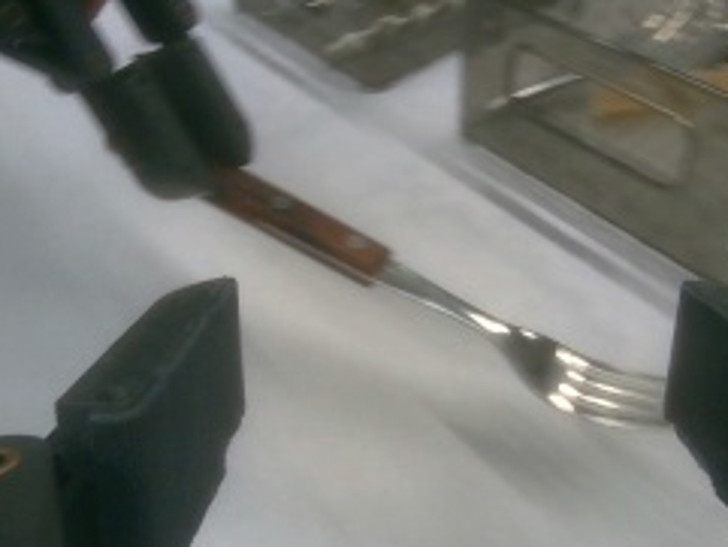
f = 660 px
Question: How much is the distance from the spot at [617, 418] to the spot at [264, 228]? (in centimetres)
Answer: ~13.0 cm

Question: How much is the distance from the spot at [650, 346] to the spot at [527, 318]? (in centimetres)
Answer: ~4.5 cm

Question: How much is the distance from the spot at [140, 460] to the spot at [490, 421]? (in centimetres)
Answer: ~16.5 cm

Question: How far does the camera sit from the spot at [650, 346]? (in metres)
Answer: About 0.231 m.

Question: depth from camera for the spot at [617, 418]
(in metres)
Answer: Maybe 0.213 m.

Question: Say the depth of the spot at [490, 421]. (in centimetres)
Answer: Approximately 21.6 cm.

